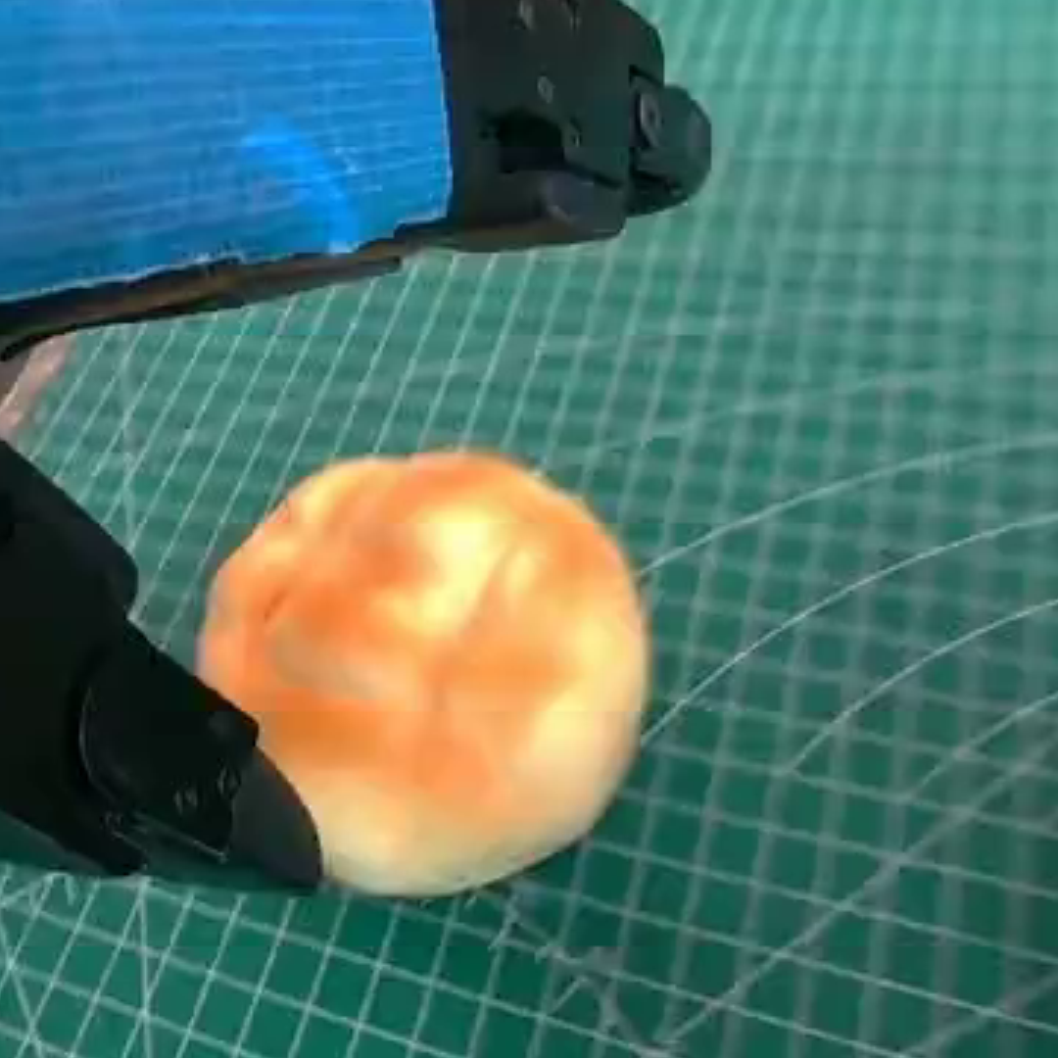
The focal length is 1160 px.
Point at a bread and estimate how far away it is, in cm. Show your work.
Pixel: (430, 636)
Edges: (321, 474), (560, 844)
Size in pixels = √((560 − 321)² + (844 − 474)²) = 440 px
True size ≈ 7.2 cm
Distance from the camera = focal length × true size / size in pixels = 1160 × 7.2 / 440 = 19.0 cm
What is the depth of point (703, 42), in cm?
31.9
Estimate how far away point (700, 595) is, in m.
0.220
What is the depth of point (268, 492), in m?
0.259
